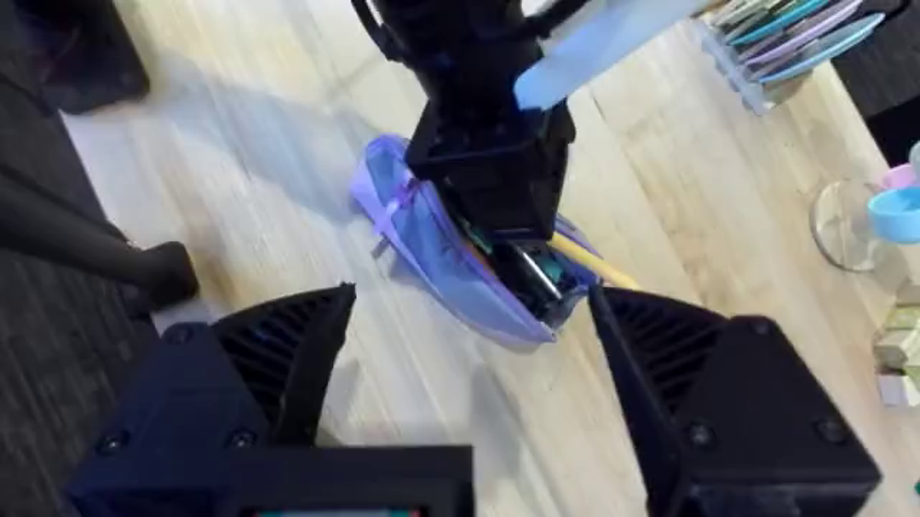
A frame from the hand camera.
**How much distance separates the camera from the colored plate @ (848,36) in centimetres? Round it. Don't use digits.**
forty-nine centimetres

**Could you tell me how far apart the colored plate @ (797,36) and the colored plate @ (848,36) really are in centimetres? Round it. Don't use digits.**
five centimetres

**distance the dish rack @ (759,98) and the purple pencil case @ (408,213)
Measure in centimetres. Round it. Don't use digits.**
forty-two centimetres

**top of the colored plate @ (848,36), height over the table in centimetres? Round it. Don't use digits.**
eleven centimetres

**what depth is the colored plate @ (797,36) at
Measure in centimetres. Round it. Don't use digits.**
fifty centimetres

